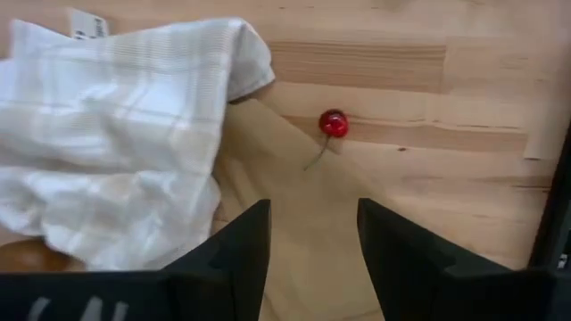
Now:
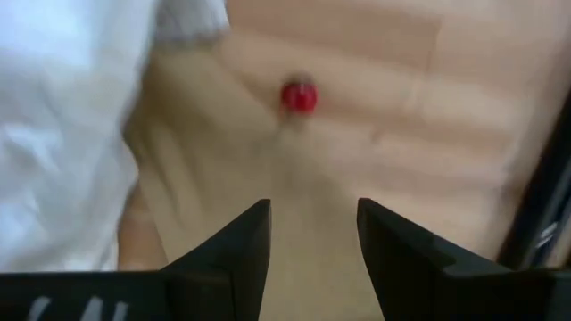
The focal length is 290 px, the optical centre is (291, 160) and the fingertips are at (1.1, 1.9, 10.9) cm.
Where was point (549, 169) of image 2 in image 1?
[568, 161]
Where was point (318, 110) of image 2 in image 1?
[351, 132]
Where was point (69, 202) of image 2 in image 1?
[182, 220]
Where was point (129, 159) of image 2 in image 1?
[215, 186]
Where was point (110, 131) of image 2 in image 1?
[207, 171]
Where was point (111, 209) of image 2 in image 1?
[205, 224]
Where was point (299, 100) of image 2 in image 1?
[333, 126]
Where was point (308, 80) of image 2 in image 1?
[340, 110]
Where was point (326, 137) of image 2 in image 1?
[361, 153]
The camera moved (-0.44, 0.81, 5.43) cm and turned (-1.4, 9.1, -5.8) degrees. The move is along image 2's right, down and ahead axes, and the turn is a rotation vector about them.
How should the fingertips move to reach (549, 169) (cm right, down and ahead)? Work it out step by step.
In image 1: (568, 161)
Lens distortion: small
Without the rotation = (568, 161) rotated by (1.4, -9.1, 5.8) degrees = (490, 177)
Disparity in x = 490 − 549 = -59 px
Pixels from centre = 490 − 291 = 199 px
Depth = (focal length × move right − pixels from centre × move ahead) ÷ disparity = (290 × (-0.44) − 199 × 5.43) ÷ (-59) = (-127.6 − 1080.57) ÷ (-59) = -1208.17 ÷ (-59) = 20.5 cm
Right of the camera ≈ 18.5 cm
Down from the camera ≈ 0.7 cm
From the fingertips = (right, down, depth) − fingertips = (18.5, 0.7, 20.5) − (1.1, 1.9, 10.9) = (17.4, -1.2, 9.6) cm
Would closing now pinch that exact spot? no
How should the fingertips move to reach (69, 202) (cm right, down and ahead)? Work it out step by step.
In image 1: (182, 220)
Lens distortion: small
Without the rotation = (182, 220) rotated by (1.4, -9.1, 5.8) degrees = (121, 202)
Disparity in x = 121 − 69 = 52 px
Pixels from centre = 121 − 291 = -170 px
Depth = (focal length × move right − pixels from centre × move ahead) ÷ disparity = (290 × (-0.44) − (-170) × 5.43) ÷ 52 = (-127.6 − (-923.1)) ÷ 52 = 795.5 ÷ 52 = 15.3 cm
Right of the camera ≈ -11.9 cm
Down from the camera ≈ 2.3 cm
From the fingertips = (right, down, depth) − fingertips = (-11.9, 2.3, 15.3) − (1.1, 1.9, 10.9) = (-13.0, 0.4, 4.4) cm
Would closing now pinch that exact spot? no
